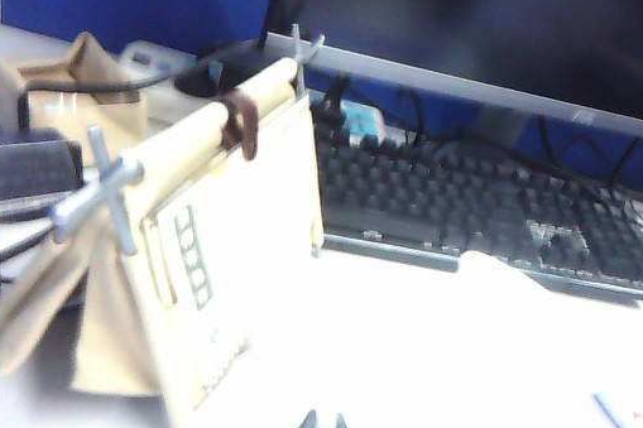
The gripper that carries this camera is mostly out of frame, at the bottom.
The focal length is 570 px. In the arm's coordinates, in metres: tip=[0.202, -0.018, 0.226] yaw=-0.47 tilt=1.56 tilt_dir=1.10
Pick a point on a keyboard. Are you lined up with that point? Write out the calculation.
Keyboard: pixel (399, 202)
Spot straight below the gripper: below the picture
Offset right in the picture ≈ 0.074 m
Offset up in the picture ≈ 0.365 m
Picture right, in the arm's axes = (cos(yaw), sin(yaw)) = (cos(-0.47), sin(-0.47)) = (0.892, -0.453)
Picture up, in the arm's axes = (-sin(yaw), cos(yaw)) = (0.453, 0.892)
Move = offset right * picture right + offset up * picture up = 0.074 * (0.892, -0.453) + 0.365 * (0.453, 0.892) = (0.231, 0.292) m
New position = tip + move = (0.202, -0.018) + (0.231, 0.292) = (0.433, 0.274) m
Distance to move = sqrt(0.231^2 + 0.292^2) = 0.372 m
Lined up (within 0.02 m)? 0.372 >= 0.02, so no
